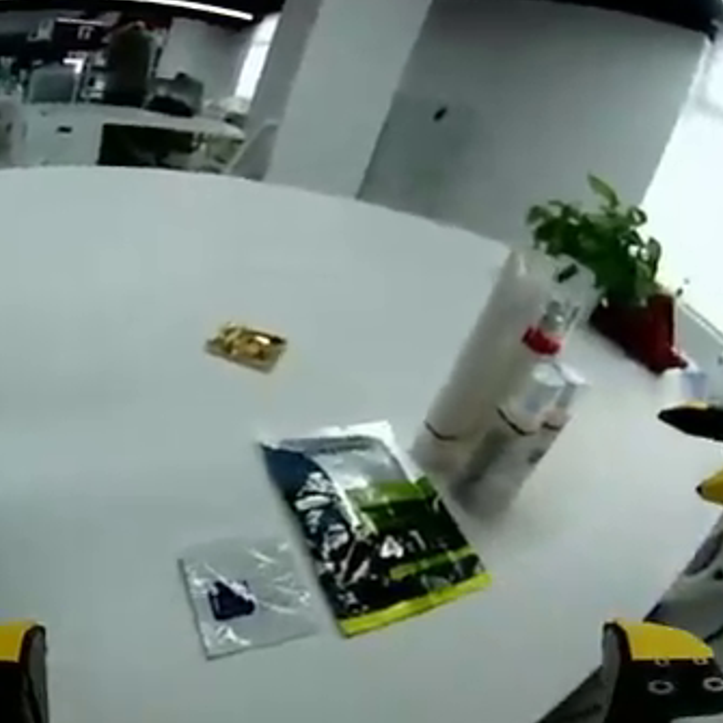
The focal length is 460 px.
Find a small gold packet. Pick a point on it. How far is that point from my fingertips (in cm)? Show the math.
Where the fingertips would meet: pixel (315, 598), depth ≈ 12.4 cm
Small gold packet: pixel (244, 346), depth ≈ 41.5 cm
Forward = object depth − fingertip depth = 41.5 − 12.4 = 29.1 cm
Right of the fingertips ≈ -7.1 cm
Down from the fingertips ≈ -12.1 cm
Straight-line distance = √(forward² + right² + down²) = √(29.1² + (-7.1)² + (-12.1)²) = 32.3 cm
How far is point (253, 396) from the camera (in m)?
0.37
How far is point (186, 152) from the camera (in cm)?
249.8
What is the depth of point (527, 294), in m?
0.28
